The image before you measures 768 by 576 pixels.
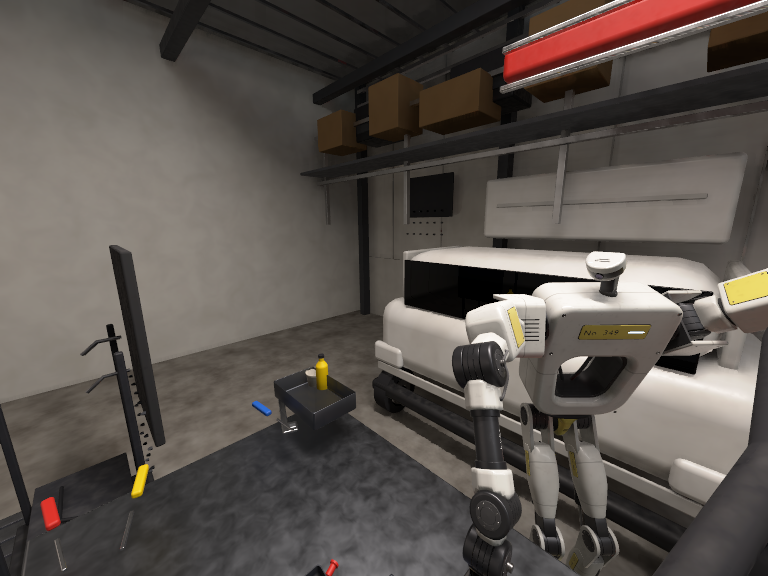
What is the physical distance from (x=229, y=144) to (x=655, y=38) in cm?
441.5

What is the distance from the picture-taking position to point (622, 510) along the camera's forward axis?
1510mm

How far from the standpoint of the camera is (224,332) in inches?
174.22

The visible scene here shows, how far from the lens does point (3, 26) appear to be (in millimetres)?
2727

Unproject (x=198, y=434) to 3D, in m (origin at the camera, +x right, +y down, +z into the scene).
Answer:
(-1.557, 1.230, 2.560)

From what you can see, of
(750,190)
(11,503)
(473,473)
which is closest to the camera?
(473,473)

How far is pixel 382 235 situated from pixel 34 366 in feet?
15.214

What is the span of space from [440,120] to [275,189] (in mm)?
2731

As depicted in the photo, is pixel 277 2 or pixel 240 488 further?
pixel 277 2

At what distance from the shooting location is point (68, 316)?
327.8 cm

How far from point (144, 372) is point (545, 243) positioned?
3.815m

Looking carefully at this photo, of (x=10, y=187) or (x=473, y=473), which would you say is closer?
(x=473, y=473)

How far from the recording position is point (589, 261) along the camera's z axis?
37.24 inches

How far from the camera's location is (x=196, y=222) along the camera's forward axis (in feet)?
13.069

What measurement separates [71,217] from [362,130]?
3.456 m

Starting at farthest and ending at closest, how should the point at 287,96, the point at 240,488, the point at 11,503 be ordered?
the point at 287,96 > the point at 11,503 > the point at 240,488

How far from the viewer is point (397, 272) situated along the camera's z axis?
17.395 ft

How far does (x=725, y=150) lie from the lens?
2.505 metres

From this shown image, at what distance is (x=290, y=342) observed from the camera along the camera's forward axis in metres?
4.527

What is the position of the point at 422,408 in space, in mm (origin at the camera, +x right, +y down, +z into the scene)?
(300, 939, 2377)

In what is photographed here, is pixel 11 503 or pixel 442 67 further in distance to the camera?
pixel 442 67

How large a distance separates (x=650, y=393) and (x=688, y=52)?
3029 mm

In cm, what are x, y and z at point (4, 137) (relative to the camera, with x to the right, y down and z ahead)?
(-350.6, -139.0, 281.7)
